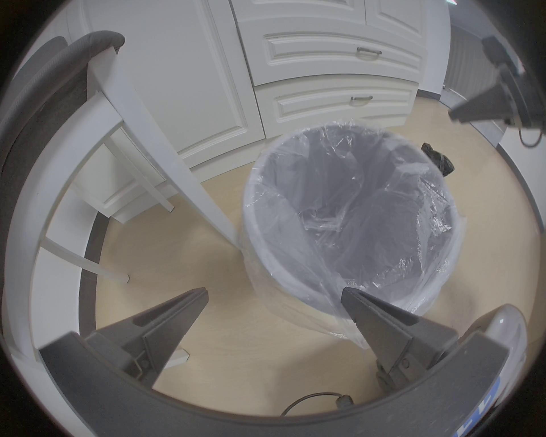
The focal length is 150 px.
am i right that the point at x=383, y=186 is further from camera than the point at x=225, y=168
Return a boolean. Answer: False
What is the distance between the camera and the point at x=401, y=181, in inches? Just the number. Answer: 6.4
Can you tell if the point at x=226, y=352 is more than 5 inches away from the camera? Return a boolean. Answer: True
